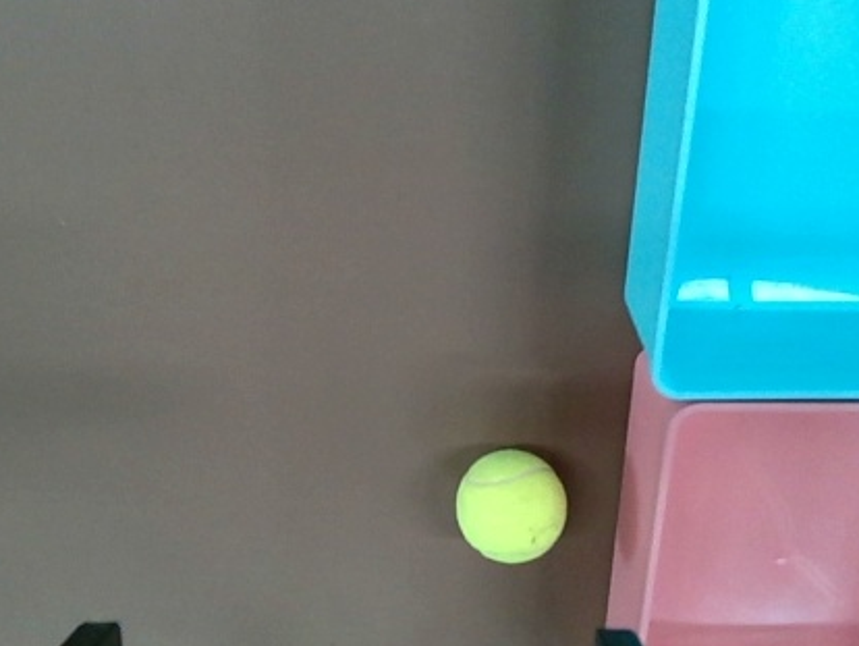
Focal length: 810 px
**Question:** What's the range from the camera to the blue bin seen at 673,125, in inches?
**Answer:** The camera is separated from the blue bin seen at 673,125 by 13.5 in.

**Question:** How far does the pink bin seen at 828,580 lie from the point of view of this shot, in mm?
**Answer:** The z-distance from the camera to the pink bin seen at 828,580 is 537 mm.

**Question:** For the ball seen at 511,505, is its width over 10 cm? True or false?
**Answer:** false

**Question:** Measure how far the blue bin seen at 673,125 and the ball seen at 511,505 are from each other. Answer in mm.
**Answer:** The real-world distance between the blue bin seen at 673,125 and the ball seen at 511,505 is approximately 230 mm.

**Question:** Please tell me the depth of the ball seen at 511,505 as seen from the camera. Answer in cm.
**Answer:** The z-distance from the camera to the ball seen at 511,505 is 46.6 cm.

